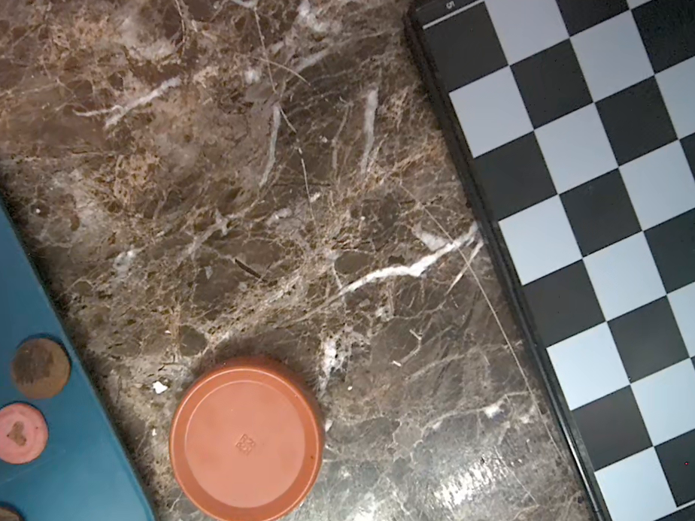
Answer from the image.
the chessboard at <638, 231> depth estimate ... 26 cm
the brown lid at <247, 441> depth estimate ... 25 cm
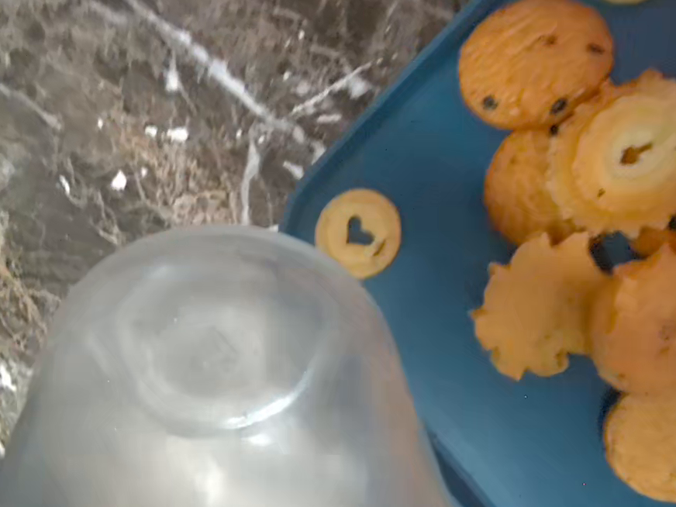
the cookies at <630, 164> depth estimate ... 19 cm
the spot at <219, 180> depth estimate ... 20 cm
